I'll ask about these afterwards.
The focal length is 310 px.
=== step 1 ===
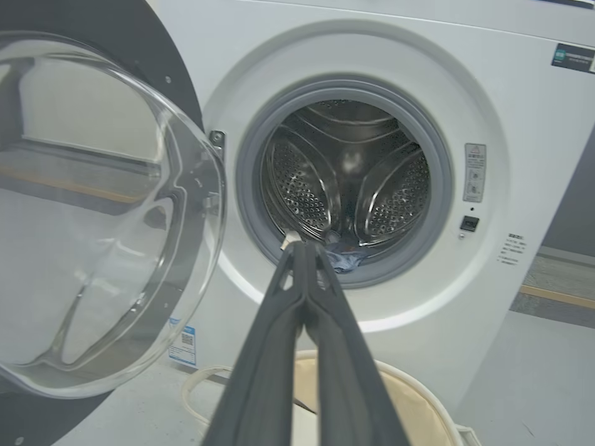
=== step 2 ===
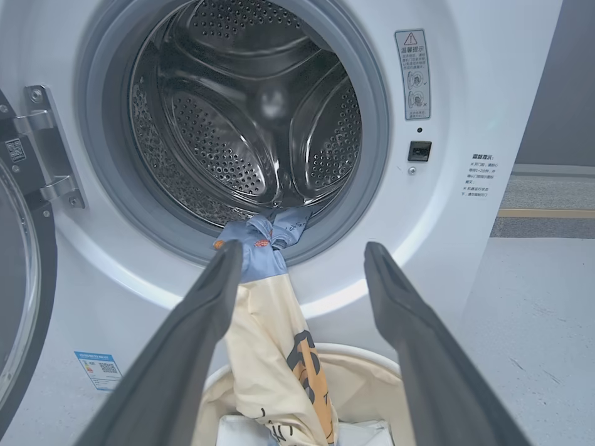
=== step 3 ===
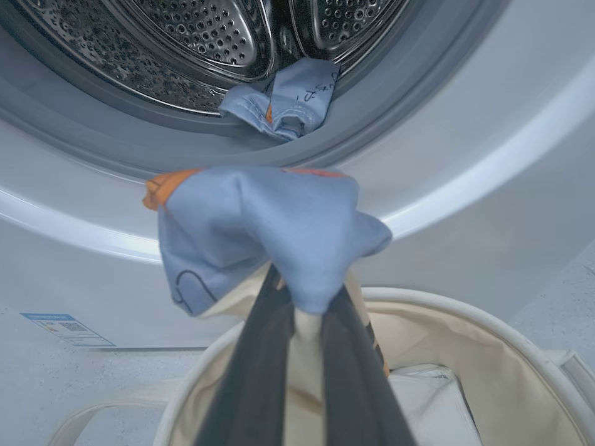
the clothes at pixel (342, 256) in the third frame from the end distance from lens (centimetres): 55.6
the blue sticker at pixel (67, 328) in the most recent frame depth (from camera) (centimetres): 39.6
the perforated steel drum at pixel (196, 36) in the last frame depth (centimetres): 47.2
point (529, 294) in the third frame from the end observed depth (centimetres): 107.5
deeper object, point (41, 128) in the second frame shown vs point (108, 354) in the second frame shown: point (108, 354) in the second frame shown
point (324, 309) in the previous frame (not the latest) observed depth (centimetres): 41.9
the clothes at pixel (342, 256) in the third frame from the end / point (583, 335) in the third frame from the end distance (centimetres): 110.6
